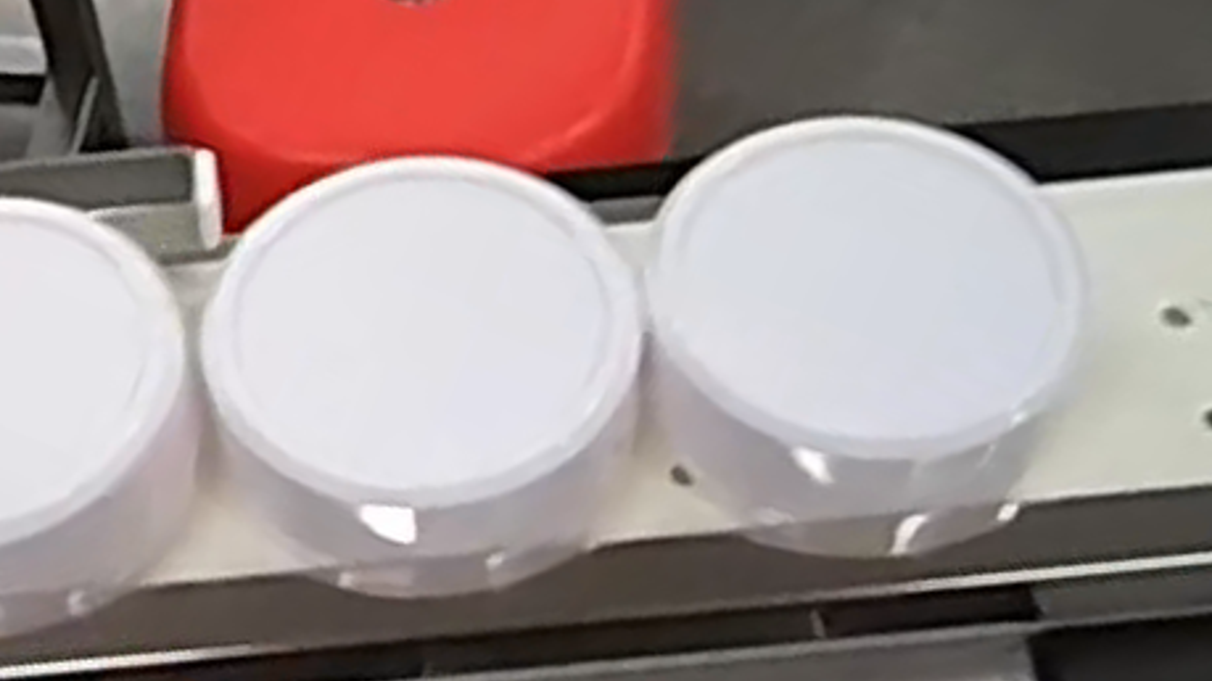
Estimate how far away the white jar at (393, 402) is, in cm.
34.7
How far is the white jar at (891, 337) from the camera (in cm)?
35.2
